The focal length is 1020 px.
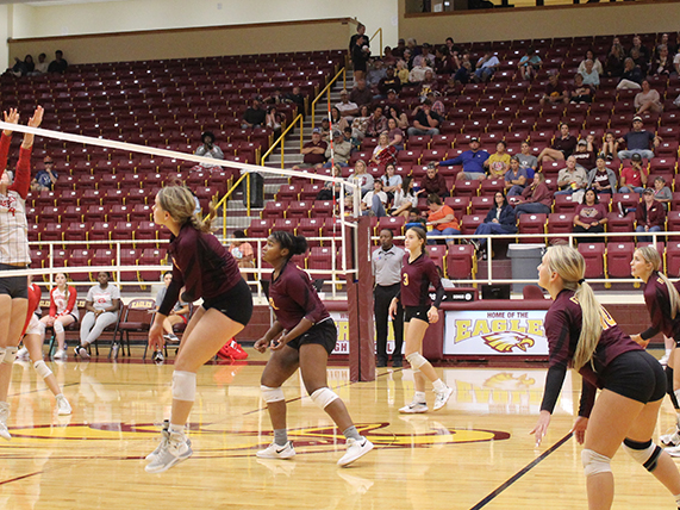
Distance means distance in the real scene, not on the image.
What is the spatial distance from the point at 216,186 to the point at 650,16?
1102cm

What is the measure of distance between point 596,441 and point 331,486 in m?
1.98

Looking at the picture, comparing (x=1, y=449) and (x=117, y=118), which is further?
(x=117, y=118)

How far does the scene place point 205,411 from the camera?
30.2 ft

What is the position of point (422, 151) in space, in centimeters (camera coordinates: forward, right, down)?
(1933, 156, -195)

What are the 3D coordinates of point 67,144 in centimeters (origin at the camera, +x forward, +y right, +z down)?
(2263, -605, -244)

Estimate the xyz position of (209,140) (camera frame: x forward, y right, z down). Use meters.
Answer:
(19.90, -2.56, -2.24)

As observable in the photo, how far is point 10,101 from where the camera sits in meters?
25.1

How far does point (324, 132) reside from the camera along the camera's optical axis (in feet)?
67.8

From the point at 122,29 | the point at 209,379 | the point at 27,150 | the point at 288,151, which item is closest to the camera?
the point at 27,150

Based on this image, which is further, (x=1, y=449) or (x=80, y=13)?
(x=80, y=13)

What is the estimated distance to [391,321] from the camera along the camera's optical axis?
45.9ft

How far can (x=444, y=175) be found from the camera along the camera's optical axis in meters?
18.5

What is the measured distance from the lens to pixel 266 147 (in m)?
21.3

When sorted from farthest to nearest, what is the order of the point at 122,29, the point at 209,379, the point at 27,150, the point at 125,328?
1. the point at 122,29
2. the point at 125,328
3. the point at 209,379
4. the point at 27,150

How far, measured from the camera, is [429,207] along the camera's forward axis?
16.8 meters

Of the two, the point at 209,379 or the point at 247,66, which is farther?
the point at 247,66

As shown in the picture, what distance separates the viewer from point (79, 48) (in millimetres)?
27250

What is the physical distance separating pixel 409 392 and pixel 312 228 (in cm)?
646

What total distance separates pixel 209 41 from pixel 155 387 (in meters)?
16.7

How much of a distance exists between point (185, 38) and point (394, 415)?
19.4m

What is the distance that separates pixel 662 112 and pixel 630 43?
341cm

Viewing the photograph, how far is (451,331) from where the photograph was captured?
13801 millimetres
